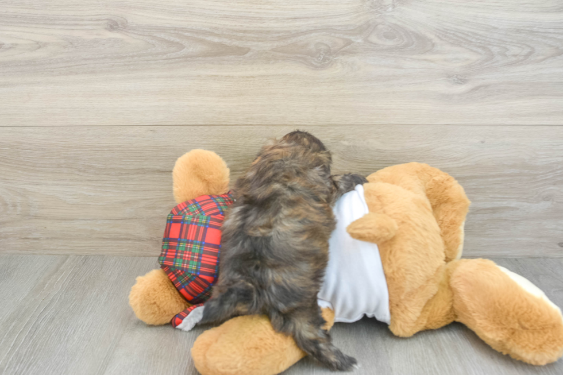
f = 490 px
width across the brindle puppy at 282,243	4.3 inches
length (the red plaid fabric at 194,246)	6.2 inches
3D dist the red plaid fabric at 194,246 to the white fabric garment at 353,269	7.5 inches
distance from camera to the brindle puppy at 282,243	20.2 inches
